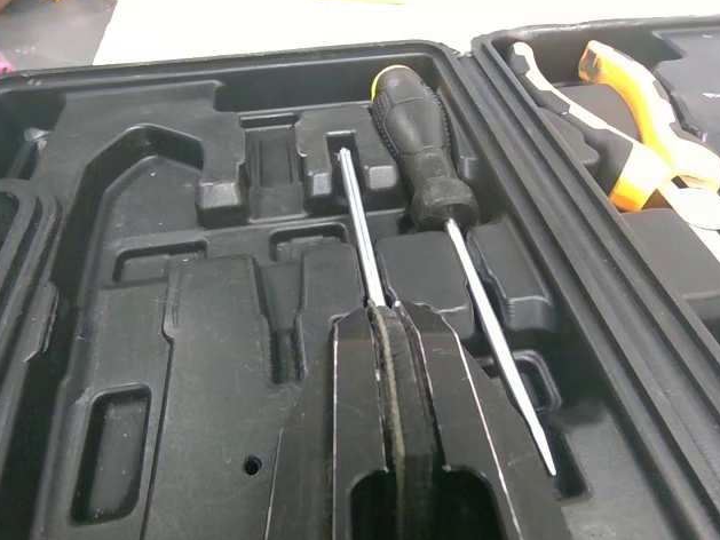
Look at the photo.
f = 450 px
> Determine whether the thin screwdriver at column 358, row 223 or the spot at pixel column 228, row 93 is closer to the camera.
the thin screwdriver at column 358, row 223
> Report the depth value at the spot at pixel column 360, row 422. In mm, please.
about 63 millimetres
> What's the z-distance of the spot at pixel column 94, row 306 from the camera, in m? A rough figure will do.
about 0.13 metres
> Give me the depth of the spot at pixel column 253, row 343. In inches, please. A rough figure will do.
about 4 inches
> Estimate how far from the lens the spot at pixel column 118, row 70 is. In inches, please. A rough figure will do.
about 7 inches
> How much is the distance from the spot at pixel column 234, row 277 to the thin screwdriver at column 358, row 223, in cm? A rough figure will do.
about 4 centimetres
